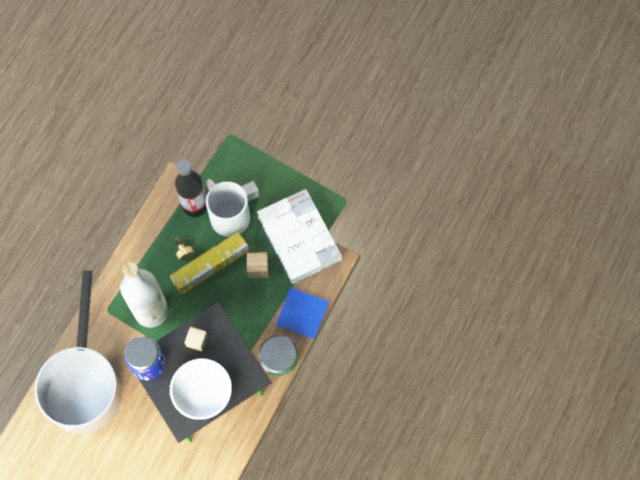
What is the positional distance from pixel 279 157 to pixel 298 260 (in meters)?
1.191

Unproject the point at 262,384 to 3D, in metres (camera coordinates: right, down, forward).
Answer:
(-0.118, 0.297, 2.338)

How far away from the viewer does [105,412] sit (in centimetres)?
237.9

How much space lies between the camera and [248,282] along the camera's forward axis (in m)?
2.567

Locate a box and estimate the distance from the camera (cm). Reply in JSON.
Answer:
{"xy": [209, 263], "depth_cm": 253.5}

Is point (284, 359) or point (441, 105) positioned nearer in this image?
point (284, 359)

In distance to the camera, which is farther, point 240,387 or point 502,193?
point 502,193

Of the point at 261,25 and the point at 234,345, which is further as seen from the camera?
the point at 261,25

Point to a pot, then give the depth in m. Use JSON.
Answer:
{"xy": [79, 380], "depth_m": 2.489}

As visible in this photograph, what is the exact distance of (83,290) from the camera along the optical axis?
2.440 m

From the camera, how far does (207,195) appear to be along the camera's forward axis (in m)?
2.518

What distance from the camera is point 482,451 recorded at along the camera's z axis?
337.7cm

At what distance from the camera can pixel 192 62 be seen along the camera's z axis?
380.9 cm

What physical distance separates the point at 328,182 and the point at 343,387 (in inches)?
26.42

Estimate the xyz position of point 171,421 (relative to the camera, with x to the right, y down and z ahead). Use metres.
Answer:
(-0.302, 0.369, 2.313)

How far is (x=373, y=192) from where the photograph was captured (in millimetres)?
3653

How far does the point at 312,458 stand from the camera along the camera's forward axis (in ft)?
11.060

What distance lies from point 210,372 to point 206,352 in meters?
0.047

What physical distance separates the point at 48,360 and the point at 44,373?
36 millimetres
